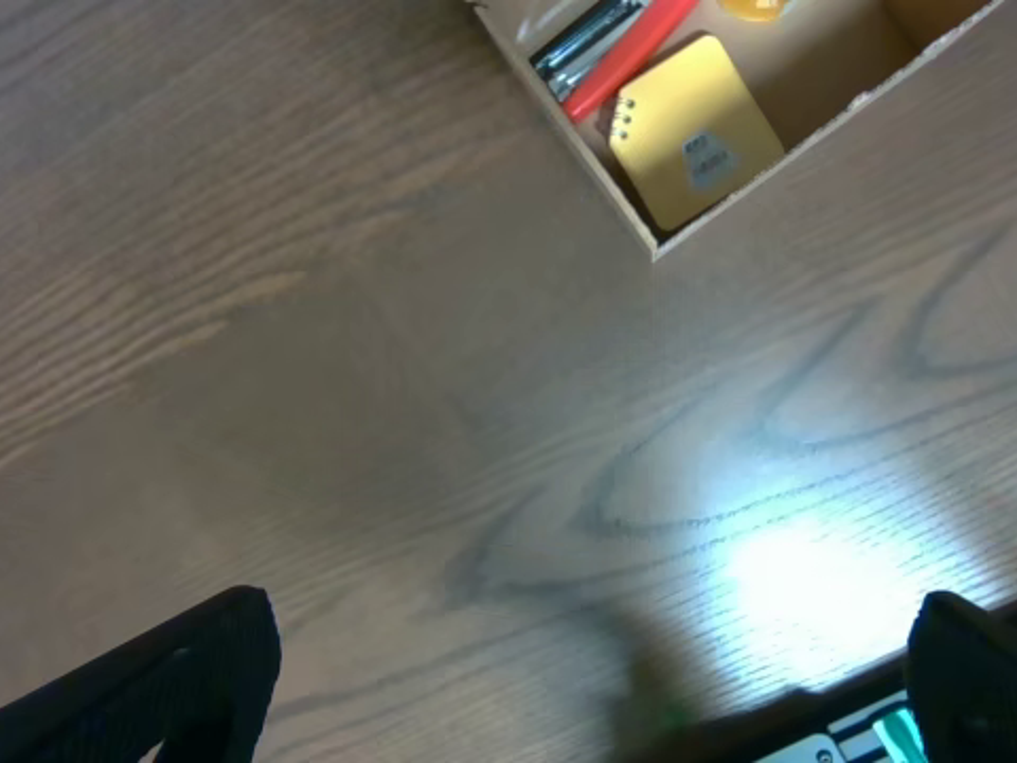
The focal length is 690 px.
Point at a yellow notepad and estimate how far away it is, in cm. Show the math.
Pixel: (696, 145)
Endpoints: (650, 70), (725, 195)
Size in the image = √((725 − 650)² + (195 − 70)²) = 146 px
Physical size ≈ 7.9 cm
Depth = focal length × physical size ÷ size in the image = 690 × 7.9 ÷ 146 = 37.3 cm
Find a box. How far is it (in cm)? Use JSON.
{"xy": [827, 56], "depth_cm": 37.5}
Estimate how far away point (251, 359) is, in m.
0.427
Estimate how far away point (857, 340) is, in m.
0.395
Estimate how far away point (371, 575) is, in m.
0.438
